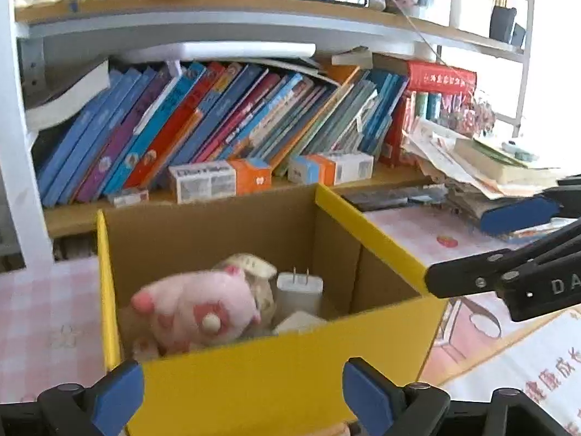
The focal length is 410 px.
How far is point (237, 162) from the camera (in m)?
0.601
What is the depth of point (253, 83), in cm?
57.2
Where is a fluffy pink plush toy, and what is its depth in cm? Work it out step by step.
Position in the image: (193, 310)
Edges: (149, 319), (253, 298)
Apparent size = sqrt((253 - 149)^2 + (319 - 298)^2) = 106 px
Real size ≈ 8.6 cm
Distance from the camera = focal length * real size / apparent size = 410 * 8.6 / 106 = 33.3 cm
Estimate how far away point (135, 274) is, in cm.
41.6
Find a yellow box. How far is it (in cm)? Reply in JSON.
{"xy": [217, 402], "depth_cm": 24.2}
